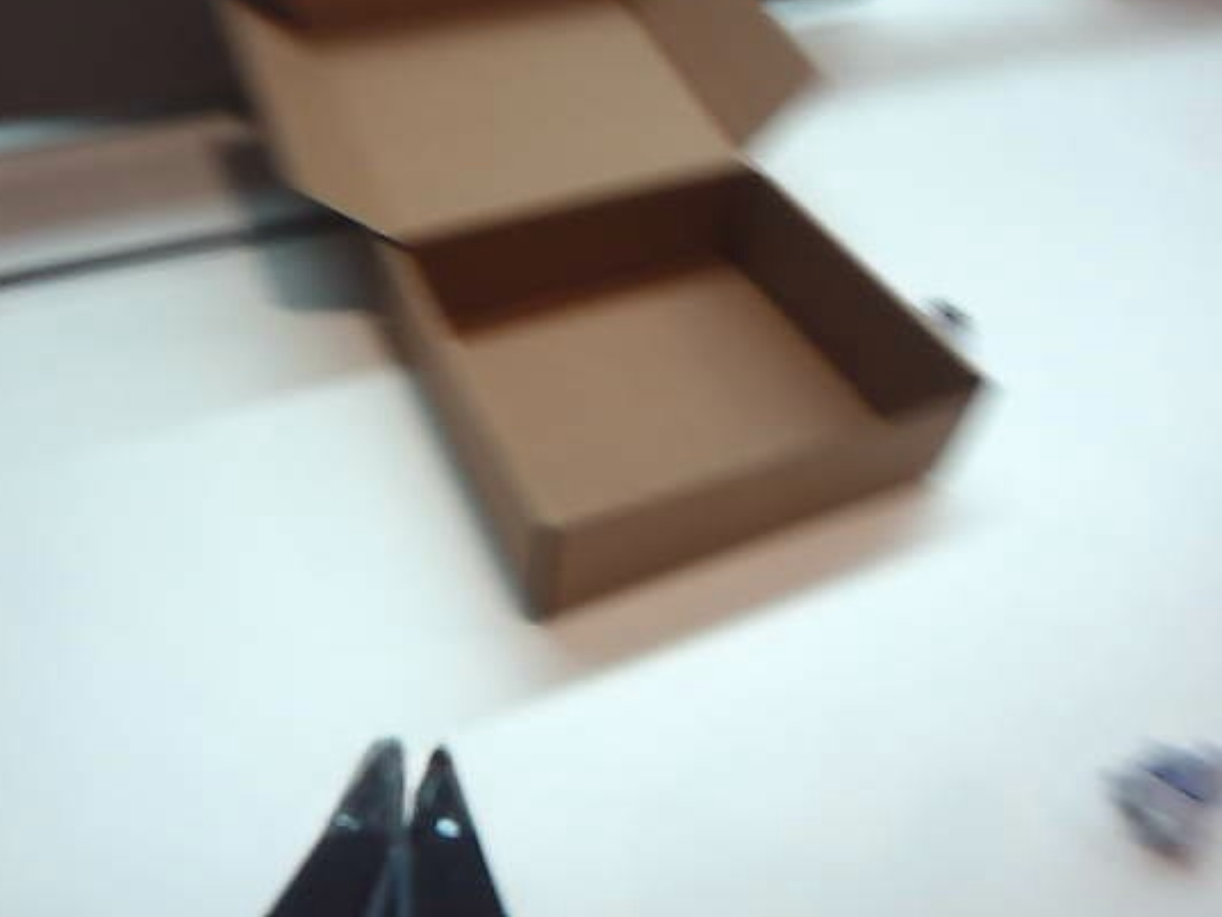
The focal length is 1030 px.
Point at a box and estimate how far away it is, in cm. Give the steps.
Position in the image: (676, 397)
Opposite edges: (377, 319), (809, 85)
Size in the image = sqrt((809 - 377)^2 + (319 - 85)^2) = 491 px
Real size: about 25.8 cm
Depth = focal length * real size / size in the image = 1030 * 25.8 / 491 = 54.1 cm
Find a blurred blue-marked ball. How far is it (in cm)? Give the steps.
Position in the image: (1166, 802)
Opposite edges: (1165, 747), (1165, 856)
Size in the image = 856 - 747 = 109 px
Real size: about 3.9 cm
Depth = focal length * real size / size in the image = 1030 * 3.9 / 109 = 36.9 cm
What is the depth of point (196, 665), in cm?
39.3
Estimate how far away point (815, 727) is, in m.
0.386
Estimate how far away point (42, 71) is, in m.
0.608
